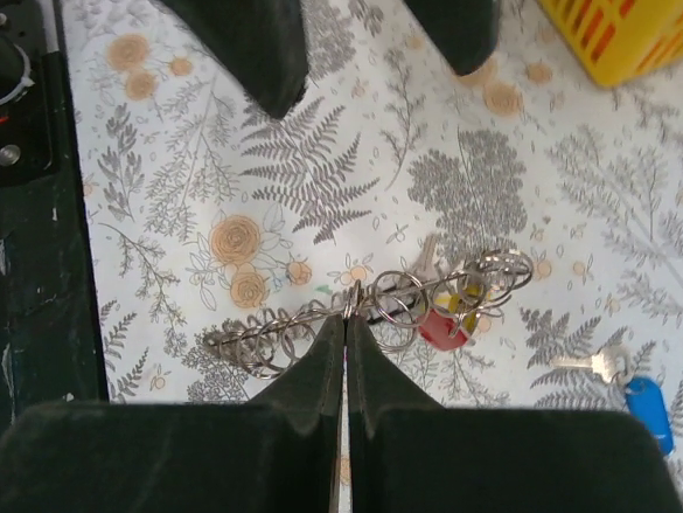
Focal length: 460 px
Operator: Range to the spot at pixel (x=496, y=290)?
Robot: 32.0 centimetres
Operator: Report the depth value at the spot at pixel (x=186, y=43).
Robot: 41.6 centimetres
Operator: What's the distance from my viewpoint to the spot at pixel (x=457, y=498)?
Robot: 2.9 centimetres
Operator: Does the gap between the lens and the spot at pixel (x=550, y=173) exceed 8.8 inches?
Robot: yes
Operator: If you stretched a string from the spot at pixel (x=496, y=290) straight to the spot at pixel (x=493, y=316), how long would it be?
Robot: 1.9 centimetres
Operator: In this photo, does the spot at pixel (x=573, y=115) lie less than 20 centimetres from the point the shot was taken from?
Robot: no
